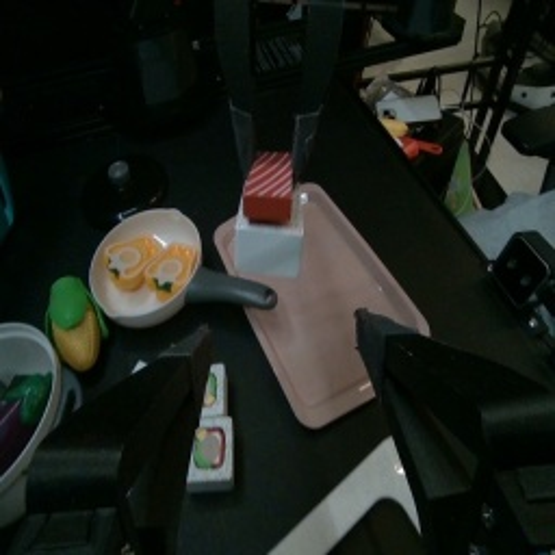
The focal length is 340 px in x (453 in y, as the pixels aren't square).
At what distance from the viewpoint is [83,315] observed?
0.324 meters

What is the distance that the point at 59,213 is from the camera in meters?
0.459

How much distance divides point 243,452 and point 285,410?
1.82 inches

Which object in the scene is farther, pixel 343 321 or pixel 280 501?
pixel 343 321

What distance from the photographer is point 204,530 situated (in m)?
0.268

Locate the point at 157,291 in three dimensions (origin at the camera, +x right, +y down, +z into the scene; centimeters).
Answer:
(-13.1, 0.9, 36.7)

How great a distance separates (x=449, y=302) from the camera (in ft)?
1.227

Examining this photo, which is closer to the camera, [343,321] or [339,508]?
[339,508]

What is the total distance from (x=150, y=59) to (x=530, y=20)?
1.289 metres

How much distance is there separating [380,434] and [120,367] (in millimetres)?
256

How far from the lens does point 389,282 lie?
1.221 feet

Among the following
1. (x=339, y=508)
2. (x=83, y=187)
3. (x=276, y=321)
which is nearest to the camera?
(x=339, y=508)

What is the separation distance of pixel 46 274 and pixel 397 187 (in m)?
0.460

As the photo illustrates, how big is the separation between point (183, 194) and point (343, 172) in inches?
9.01

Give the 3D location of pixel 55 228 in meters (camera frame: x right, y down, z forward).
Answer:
(-0.294, -0.051, 0.444)

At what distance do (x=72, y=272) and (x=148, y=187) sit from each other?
4.96 inches

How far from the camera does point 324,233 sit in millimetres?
426

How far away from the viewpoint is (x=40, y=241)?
433mm

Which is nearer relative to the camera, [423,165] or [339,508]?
[339,508]

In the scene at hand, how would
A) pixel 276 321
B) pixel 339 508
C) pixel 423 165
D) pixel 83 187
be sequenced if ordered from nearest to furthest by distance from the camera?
pixel 339 508
pixel 276 321
pixel 83 187
pixel 423 165

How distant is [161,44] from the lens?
517 millimetres

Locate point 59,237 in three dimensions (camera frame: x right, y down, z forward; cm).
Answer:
(-28.4, -4.1, 43.7)

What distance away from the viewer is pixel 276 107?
0.582 m
